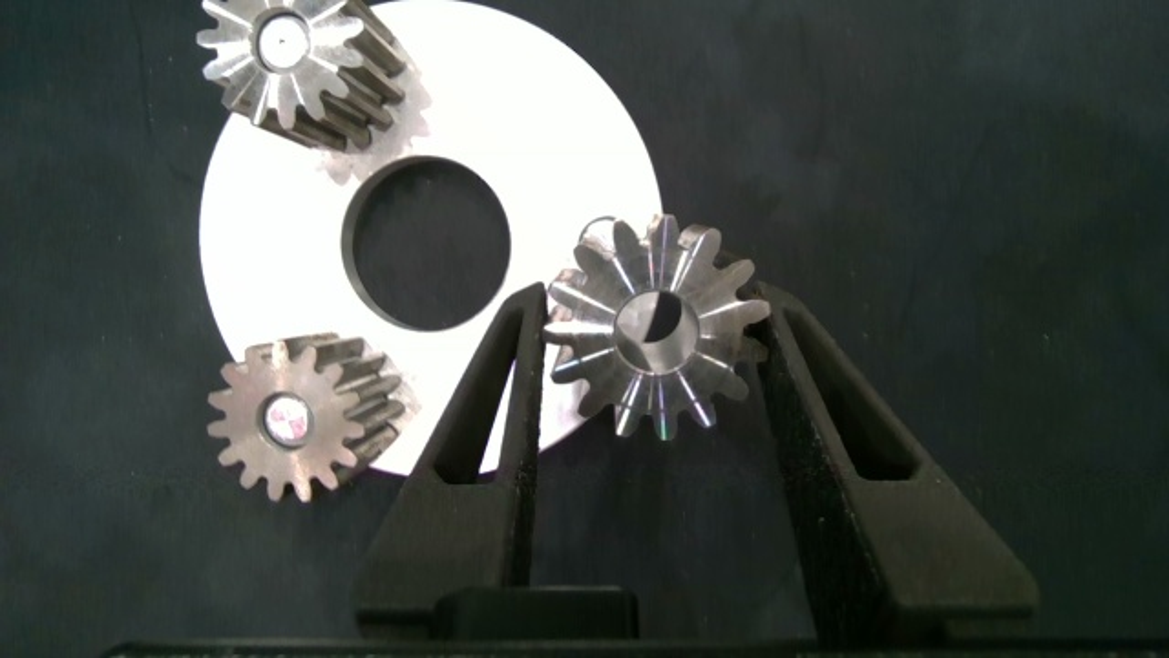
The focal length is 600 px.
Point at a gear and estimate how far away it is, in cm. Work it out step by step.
Location: (676, 331)
Endpoints: (552, 314), (752, 338)
Apparent size = √((752 − 552)² + (338 − 314)²) = 201 px
Actual size ≈ 3.8 cm
Depth = focal length × actual size ÷ apparent size = 600 × 3.8 ÷ 201 = 11.3 cm
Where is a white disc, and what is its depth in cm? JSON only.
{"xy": [508, 110], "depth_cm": 17.1}
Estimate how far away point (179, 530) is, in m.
0.193
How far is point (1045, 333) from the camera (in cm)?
17.1
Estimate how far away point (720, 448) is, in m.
0.180
